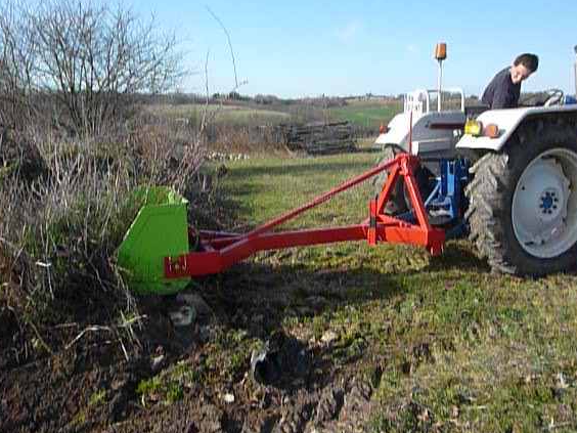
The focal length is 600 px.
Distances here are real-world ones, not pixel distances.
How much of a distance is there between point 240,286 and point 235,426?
184cm

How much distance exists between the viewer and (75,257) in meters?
3.76

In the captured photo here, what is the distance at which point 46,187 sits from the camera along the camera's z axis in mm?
4315

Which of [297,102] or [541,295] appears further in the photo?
[297,102]

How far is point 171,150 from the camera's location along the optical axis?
6.51 m

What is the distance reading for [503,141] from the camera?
4.34 metres

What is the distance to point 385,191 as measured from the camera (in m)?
4.69

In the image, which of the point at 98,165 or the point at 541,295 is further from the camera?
the point at 98,165

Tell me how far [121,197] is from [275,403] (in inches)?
78.5

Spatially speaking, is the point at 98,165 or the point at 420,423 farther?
the point at 98,165

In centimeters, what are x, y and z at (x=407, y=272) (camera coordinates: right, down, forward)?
(96, 46, 483)

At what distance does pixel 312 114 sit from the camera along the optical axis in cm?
2883

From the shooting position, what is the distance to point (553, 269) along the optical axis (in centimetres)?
466

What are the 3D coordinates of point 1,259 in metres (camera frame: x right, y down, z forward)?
(-1.68, 0.25, 3.54)

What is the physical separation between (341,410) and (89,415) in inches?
46.9

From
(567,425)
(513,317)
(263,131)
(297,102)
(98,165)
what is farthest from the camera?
(297,102)

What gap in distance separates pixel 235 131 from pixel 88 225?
18.3 meters

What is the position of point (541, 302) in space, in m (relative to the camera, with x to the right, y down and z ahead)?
(1.76, 0.60, 4.13)

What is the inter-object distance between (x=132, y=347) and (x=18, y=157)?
381 centimetres

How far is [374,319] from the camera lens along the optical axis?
3.90 metres

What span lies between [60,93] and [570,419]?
1219 centimetres

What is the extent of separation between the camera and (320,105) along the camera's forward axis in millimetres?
35468

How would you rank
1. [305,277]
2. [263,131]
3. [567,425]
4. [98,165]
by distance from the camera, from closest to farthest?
1. [567,425]
2. [305,277]
3. [98,165]
4. [263,131]
